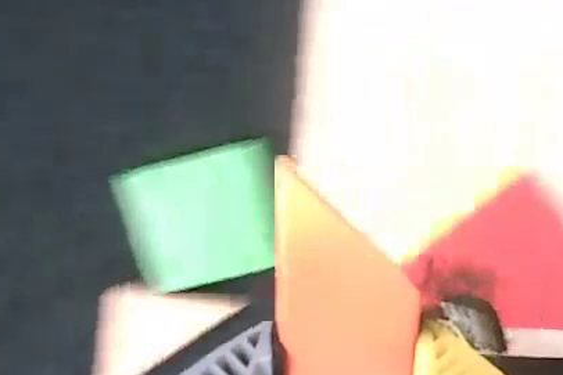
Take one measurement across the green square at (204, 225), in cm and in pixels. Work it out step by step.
True size ≈ 3.5 cm
Endpoints: (187, 155), (218, 279)
Apparent size = √((218 - 187)² + (279 - 155)²) = 128 px
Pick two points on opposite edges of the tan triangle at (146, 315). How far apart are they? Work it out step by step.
True size ≈ 2.4 cm
Endpoints: (125, 284), (171, 353)
Apparent size = √((171 - 125)² + (353 - 284)²) = 83 px
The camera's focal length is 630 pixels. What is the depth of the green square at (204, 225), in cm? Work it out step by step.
Depth = focal length × true size / apparent size = 630 × 3.5 / 128 = 17.2 cm
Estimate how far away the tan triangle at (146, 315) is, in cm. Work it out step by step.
Depth = focal length × true size / apparent size = 630 × 2.4 / 83 = 18.2 cm
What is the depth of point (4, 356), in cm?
19.1
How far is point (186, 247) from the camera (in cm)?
17.2
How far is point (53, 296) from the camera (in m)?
0.185
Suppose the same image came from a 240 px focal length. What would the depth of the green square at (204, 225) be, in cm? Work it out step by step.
Depth = focal length × true size / apparent size = 240 × 3.5 / 128 = 6.6 cm
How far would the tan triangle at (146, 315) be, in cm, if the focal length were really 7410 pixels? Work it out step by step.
Depth = focal length × true size / apparent size = 7410 × 2.4 / 83 = 214.3 cm
